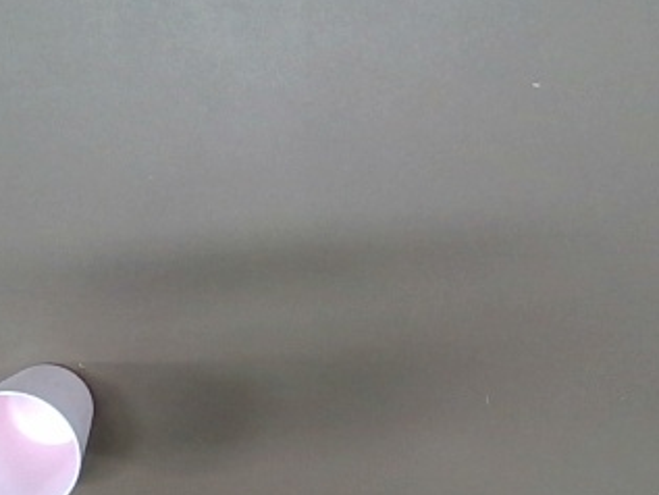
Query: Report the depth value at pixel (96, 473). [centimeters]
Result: ~51.9 centimetres
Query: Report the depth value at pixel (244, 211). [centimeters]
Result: ~49.7 centimetres
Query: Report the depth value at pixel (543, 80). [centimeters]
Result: ~49.8 centimetres
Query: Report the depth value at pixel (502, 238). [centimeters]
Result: ~51.3 centimetres
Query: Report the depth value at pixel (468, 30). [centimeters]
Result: ~49.0 centimetres
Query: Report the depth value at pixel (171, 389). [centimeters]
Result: ~51.3 centimetres
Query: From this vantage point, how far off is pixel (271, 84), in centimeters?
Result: ~48.6 centimetres
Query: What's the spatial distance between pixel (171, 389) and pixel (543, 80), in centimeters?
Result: ~30.1 centimetres
